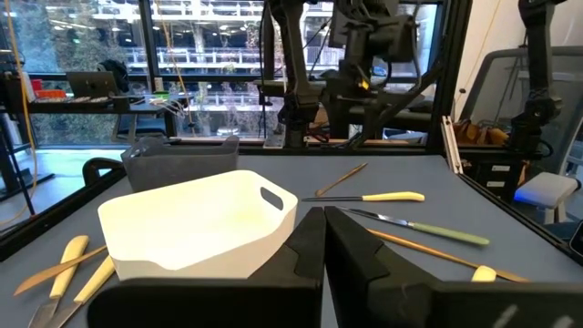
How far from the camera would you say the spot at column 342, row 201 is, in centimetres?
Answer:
Approximately 52.5 cm.
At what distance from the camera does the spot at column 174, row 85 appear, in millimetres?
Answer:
Approximately 3035 mm.
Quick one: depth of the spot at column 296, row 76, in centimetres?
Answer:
Approximately 71.2 cm.
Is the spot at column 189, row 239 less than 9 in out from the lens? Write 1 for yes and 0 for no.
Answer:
0
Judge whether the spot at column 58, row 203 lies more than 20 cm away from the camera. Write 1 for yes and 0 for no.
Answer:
1
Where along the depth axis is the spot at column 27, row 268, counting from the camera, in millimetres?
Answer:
Approximately 349 mm.
